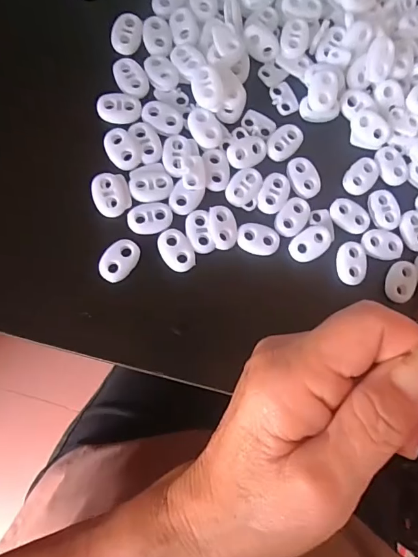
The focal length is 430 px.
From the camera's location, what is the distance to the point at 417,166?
235 mm

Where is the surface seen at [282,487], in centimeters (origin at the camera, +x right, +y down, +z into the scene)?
(2.4, 6.9, 14.0)

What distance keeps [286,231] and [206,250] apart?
1.72 inches

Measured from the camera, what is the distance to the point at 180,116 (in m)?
0.23

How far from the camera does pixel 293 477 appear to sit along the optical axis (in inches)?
5.47

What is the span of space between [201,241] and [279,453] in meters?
0.11

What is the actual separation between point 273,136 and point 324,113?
1.24 inches

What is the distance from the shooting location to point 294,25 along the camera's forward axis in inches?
9.19

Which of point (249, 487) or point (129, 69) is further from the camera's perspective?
point (129, 69)

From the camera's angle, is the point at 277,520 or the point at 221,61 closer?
the point at 277,520

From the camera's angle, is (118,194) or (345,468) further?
(118,194)

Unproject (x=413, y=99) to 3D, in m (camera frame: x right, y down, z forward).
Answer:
(0.113, -0.099, 0.236)

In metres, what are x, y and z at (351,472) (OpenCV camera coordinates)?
(0.045, 0.062, 0.136)

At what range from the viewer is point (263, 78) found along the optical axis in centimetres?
23.7

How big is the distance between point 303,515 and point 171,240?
13.3 cm

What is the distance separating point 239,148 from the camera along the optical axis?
22.2cm

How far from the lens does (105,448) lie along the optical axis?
1.150 feet

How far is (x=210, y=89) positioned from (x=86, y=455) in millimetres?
293

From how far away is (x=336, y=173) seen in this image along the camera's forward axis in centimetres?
23.2

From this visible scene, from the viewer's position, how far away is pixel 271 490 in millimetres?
143

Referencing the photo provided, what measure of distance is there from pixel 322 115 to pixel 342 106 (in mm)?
15
